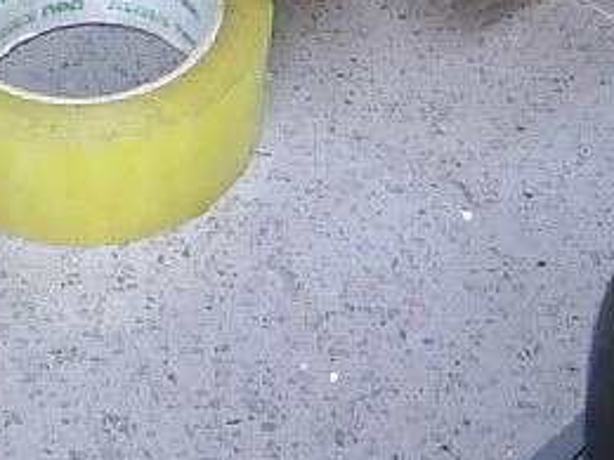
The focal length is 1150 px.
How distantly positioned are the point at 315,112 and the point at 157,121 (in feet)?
0.27

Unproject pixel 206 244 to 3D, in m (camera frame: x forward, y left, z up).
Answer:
(0.350, 0.030, -0.004)

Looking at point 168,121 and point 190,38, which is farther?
point 190,38

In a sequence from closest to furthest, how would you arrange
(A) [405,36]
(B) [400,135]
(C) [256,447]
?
(C) [256,447] < (B) [400,135] < (A) [405,36]

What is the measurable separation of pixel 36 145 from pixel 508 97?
0.17 metres

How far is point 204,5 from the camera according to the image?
0.36 m

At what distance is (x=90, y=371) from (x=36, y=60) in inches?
4.77

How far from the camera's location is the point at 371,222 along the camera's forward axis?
358mm

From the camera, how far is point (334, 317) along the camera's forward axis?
0.34 m

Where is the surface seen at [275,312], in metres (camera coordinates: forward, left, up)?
(0.337, 0.009, -0.024)

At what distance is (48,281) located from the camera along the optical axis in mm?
338

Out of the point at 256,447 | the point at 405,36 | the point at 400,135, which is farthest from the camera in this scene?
the point at 405,36

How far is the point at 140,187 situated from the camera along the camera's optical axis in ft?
1.07

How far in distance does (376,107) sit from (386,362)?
0.10m

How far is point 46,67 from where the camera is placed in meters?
0.39

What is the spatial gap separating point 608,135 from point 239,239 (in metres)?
0.13

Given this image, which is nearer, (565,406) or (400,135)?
(565,406)

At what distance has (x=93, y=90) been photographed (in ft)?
1.26

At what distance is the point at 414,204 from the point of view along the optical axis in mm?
363

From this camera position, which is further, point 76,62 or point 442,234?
point 76,62

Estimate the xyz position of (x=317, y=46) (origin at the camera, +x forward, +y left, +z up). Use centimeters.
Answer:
(40.0, -0.4, 6.4)

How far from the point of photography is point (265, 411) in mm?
319
